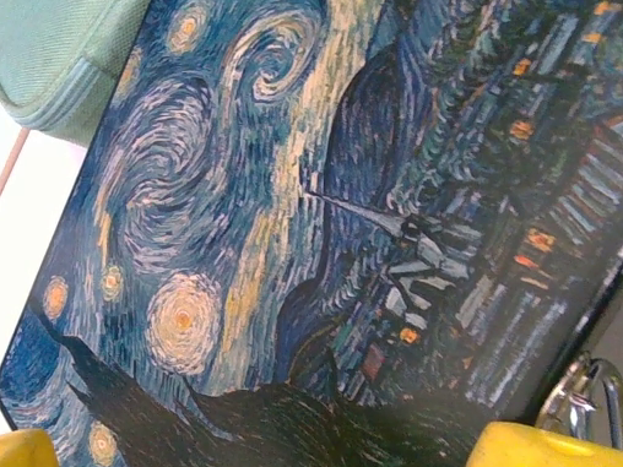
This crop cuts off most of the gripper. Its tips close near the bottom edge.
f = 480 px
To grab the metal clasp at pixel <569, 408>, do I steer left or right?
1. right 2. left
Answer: 1. right
